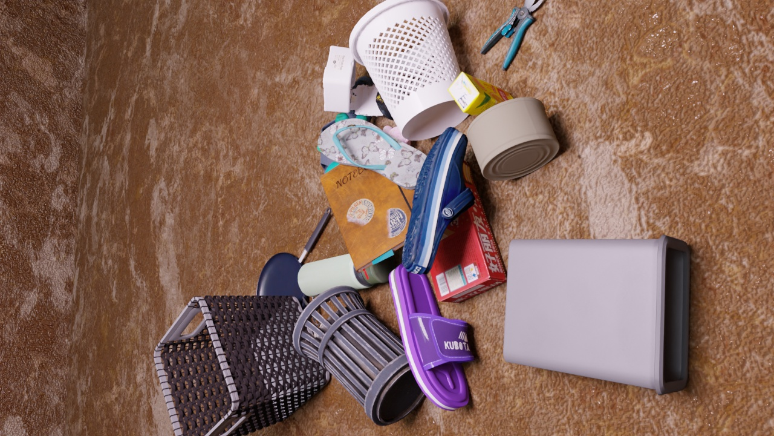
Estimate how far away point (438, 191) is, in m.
0.856
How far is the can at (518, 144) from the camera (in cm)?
87.1
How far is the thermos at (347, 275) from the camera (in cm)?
114.5
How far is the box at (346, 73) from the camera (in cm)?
113.2
